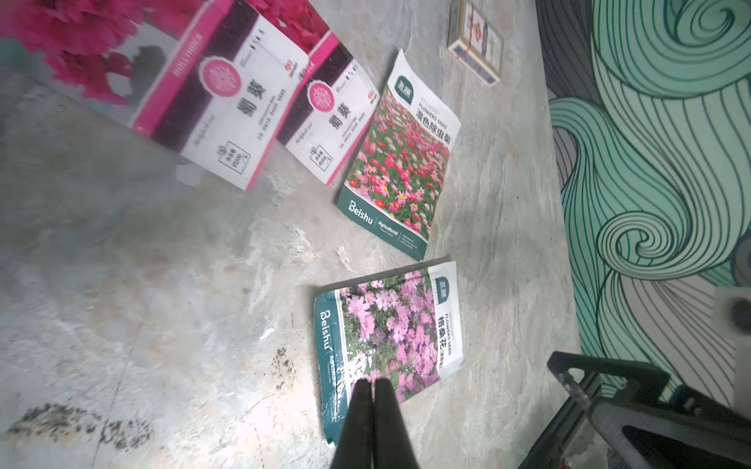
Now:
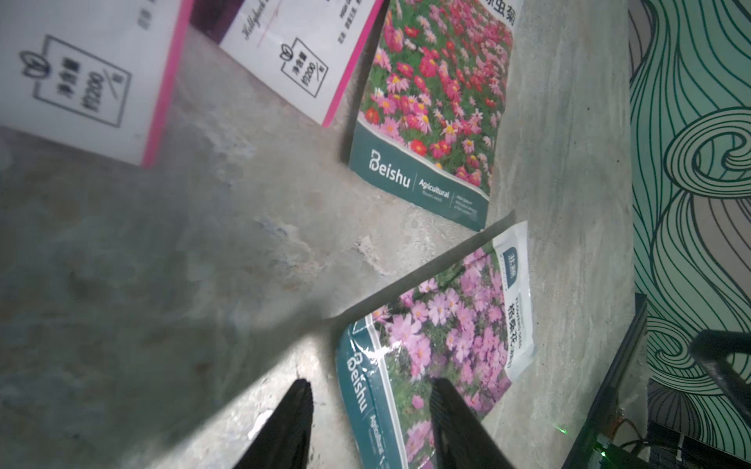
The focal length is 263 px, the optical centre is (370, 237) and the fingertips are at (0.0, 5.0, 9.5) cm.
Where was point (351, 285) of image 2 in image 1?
[330, 271]
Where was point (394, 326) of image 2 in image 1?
[351, 301]
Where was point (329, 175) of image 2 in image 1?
[326, 209]
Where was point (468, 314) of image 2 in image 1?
[404, 310]
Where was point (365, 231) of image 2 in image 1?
[342, 243]
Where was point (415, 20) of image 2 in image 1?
[384, 139]
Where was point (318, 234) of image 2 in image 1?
[315, 238]
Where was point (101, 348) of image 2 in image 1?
[208, 266]
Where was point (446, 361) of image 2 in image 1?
[385, 336]
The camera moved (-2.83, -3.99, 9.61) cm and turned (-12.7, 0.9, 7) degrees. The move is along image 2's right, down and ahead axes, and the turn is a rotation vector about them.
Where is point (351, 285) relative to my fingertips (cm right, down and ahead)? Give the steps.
In image 1: (330, 271)
Lens distortion: small
With the camera's turn undone = (330, 271) rotated by (12.7, -0.9, -7) degrees = (327, 217)
Shift in y = 217 - 285 = -68 px
Pixels from centre = 217 - 237 = -20 px
Depth = (focal length × move down - pixels from centre × move ahead) / shift = (263 × (-3.99) - (-20) × 9.61) / (-68) = (-1049.37 - (-192.2)) / (-68) = -857.17 / (-68) = 12.6 cm
Right of the camera ≈ -0.9 cm
Down from the camera ≈ 2.1 cm
From the fingertips = (right, down, depth) - fingertips = (-0.9, 2.1, 12.6) - (0.0, 5.0, 9.5) = (-0.9, -2.9, 3.1) cm
Between the fingers? no
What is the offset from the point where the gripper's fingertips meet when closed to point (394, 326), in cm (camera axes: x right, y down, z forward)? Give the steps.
In image 1: (351, 301)
Lens distortion: small
With the camera's turn undone = (351, 301) rotated by (12.7, -0.9, -7) degrees = (352, 244)
Shift in y = 244 - 326 = -82 px
Pixels from centre = 244 - 237 = 7 px
Depth = (focal length × move down - pixels from centre × move ahead) / shift = (263 × (-3.99) - 7 × 9.61) / (-82) = (-1049.37 - 67.27) / (-82) = -1116.64 / (-82) = 13.6 cm
Right of the camera ≈ 1.2 cm
Down from the camera ≈ 4.4 cm
From the fingertips = (right, down, depth) - fingertips = (1.2, 4.4, 13.6) - (0.0, 5.0, 9.5) = (1.2, -0.6, 4.1) cm
Between the fingers? no
